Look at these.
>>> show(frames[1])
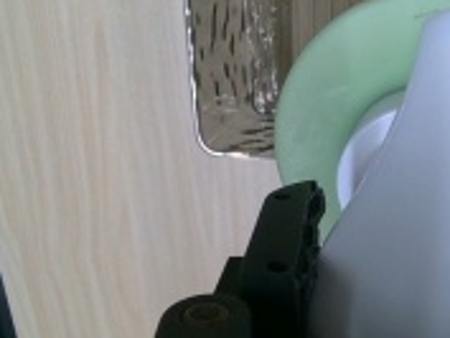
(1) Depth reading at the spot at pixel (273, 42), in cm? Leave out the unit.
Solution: 33.0
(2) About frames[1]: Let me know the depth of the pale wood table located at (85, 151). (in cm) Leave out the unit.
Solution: 41.0
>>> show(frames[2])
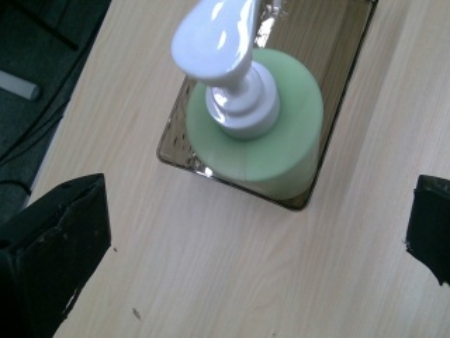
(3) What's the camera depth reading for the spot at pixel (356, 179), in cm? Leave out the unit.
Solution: 32.7
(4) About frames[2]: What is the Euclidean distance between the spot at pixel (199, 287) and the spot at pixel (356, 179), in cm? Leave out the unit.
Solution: 21.7
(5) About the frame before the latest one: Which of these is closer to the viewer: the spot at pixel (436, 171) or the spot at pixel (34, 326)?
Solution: spot at pixel (436, 171)
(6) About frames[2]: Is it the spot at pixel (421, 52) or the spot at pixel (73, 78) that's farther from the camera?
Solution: spot at pixel (73, 78)
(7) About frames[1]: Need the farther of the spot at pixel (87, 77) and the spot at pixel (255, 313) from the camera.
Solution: spot at pixel (87, 77)
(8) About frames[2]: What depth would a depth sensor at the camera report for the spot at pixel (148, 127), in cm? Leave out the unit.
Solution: 40.8
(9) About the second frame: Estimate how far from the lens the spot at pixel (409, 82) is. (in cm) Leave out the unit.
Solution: 32.6
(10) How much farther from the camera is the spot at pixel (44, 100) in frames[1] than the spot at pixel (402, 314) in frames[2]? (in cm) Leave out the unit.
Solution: 11.0
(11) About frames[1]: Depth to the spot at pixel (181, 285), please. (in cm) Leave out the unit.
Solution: 42.0
